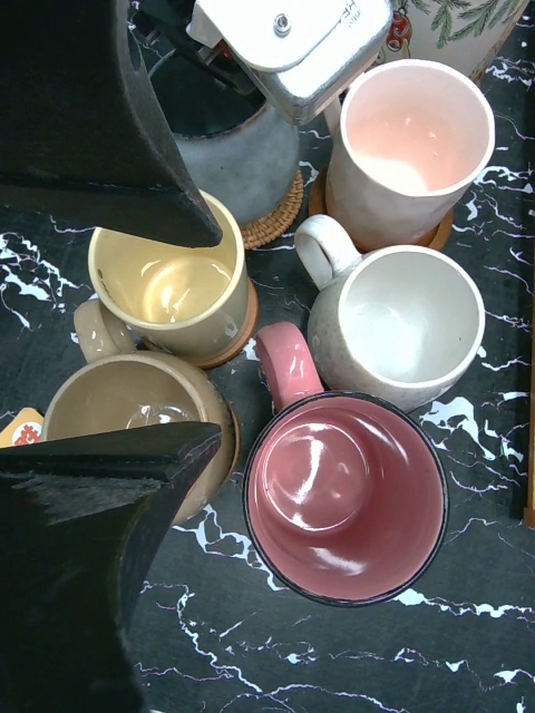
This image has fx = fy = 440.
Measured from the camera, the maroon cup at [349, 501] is 11.3 in away.
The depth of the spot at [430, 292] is 10.2 in.
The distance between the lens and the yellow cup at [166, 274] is 12.5 in.
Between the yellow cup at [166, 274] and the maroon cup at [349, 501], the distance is 7.9 in.
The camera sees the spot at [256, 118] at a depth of 9.1 in.
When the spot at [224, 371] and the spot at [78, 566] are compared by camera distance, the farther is the spot at [224, 371].
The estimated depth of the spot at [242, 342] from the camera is 12.4 in.
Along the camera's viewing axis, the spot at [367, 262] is 9.1 in out.
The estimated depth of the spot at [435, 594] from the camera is 11.4 in.
